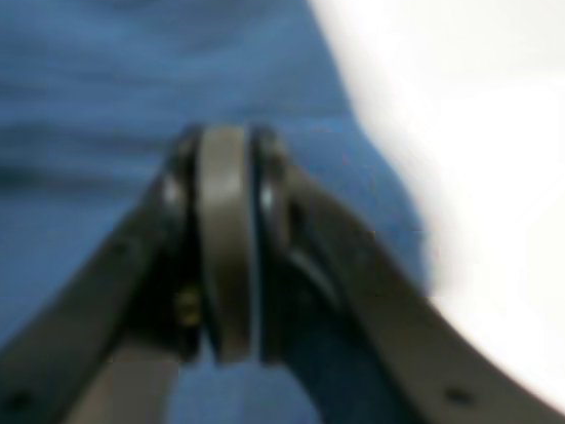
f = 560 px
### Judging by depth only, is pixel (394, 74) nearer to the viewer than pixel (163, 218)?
no

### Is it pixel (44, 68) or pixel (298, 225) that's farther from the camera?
Between pixel (298, 225) and pixel (44, 68), the one that lies farther from the camera is pixel (44, 68).

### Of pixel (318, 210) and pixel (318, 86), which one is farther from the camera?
Of pixel (318, 86) and pixel (318, 210), the camera is farther from pixel (318, 86).

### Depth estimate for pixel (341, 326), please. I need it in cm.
The camera sees pixel (341, 326) at a depth of 7.5 centimetres.

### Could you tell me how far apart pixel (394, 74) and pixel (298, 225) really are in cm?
Between pixel (394, 74) and pixel (298, 225), the distance is 16.5 centimetres.

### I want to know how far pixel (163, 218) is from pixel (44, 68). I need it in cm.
The estimated distance from pixel (44, 68) to pixel (163, 218) is 14.4 centimetres.

